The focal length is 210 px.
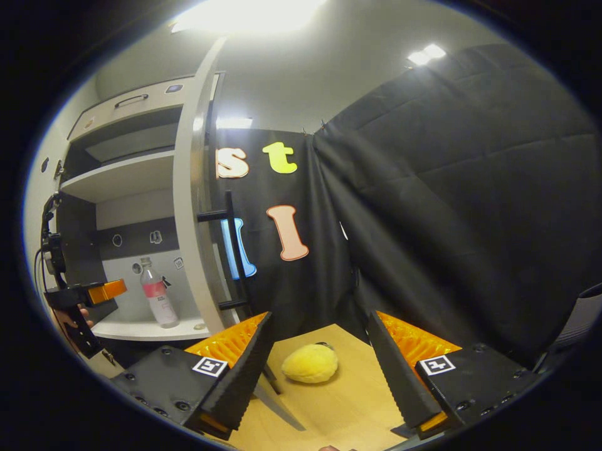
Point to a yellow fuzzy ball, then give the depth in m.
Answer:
(310,363), 0.457 m

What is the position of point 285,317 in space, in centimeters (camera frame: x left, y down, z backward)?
(8.4, 48.5, -84.6)

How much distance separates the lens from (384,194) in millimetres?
783

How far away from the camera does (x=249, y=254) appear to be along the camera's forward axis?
2.783 feet

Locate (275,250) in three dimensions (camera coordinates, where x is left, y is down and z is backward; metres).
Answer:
(0.118, 0.132, -0.911)

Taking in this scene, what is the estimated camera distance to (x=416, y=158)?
0.632 m

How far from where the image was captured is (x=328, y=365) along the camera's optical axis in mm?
449

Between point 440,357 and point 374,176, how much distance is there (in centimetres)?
87.8

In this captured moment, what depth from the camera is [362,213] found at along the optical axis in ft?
3.063

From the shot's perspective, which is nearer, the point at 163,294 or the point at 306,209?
the point at 163,294

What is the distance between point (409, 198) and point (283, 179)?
68.5 centimetres

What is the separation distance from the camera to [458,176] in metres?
0.493

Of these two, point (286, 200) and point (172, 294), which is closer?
point (172, 294)

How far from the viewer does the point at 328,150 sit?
3.762 feet

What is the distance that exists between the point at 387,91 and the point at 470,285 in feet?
3.351

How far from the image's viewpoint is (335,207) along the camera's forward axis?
1.096 metres

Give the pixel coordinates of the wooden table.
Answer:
(352, 401)

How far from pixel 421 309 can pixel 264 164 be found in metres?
1.130

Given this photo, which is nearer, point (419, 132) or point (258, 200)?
point (419, 132)
